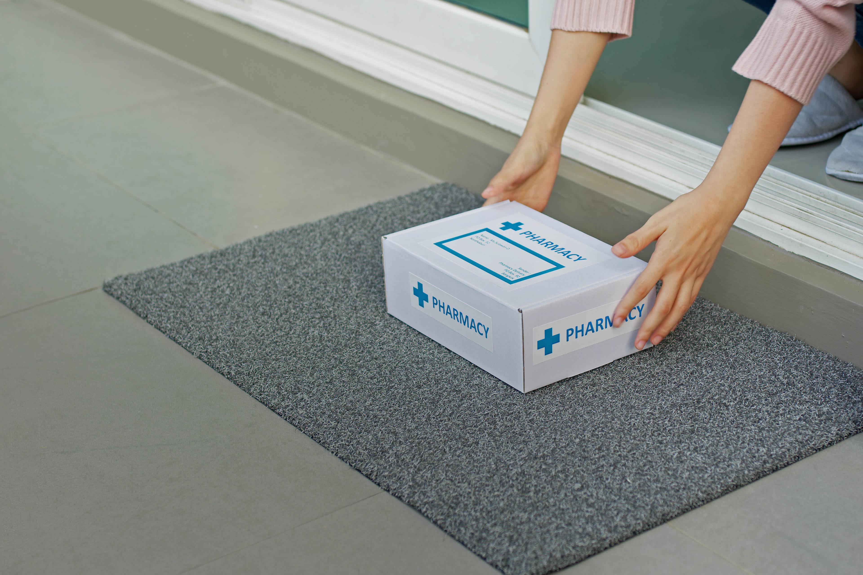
### Report the depth value at the white cardboard box located at column 514, row 292.
(A) 120 cm (B) 225 cm (C) 34 cm (D) 64 cm
(A)

### Need to know how long the white cardboard box located at column 514, row 292 is before moving on.
(A) 111 cm (B) 26 cm (C) 229 cm (D) 53 cm
(B)

### how long is the thing, the white shipping label located at column 516, row 250
(A) 32 cm (B) 19 cm (C) 7 cm (D) 11 cm
(B)

